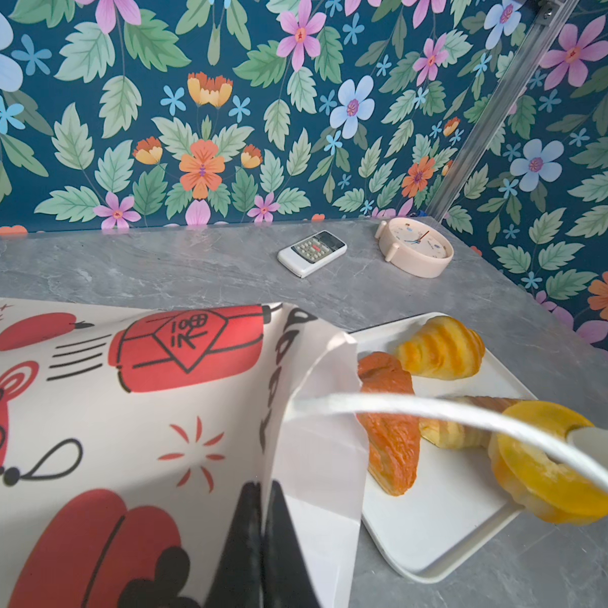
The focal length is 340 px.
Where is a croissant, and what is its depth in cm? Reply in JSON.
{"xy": [444, 351], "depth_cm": 40.2}
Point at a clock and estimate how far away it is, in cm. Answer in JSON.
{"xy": [413, 245], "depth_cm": 59.9}
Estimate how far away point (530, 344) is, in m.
0.53
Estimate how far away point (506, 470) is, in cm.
27.9
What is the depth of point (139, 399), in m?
0.13
